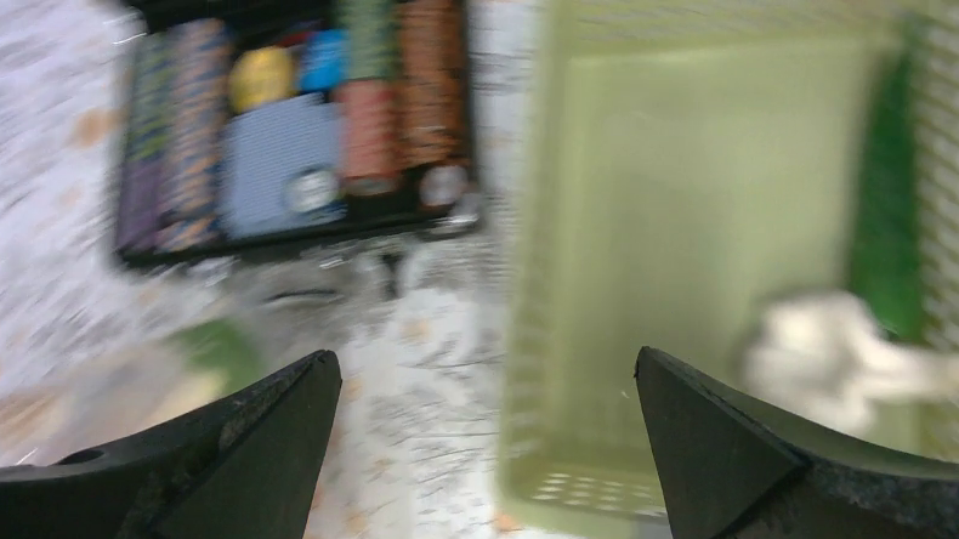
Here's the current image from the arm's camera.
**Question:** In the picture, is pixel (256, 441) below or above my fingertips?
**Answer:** Pixel (256, 441) appears below the fingertips in the picture.

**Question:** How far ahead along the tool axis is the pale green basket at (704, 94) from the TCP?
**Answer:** 22.5 centimeters ahead.

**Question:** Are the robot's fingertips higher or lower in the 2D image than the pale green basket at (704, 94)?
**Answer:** The robot's fingertips are lower in the 2D image.

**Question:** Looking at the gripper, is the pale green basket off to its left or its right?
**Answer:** That's right.

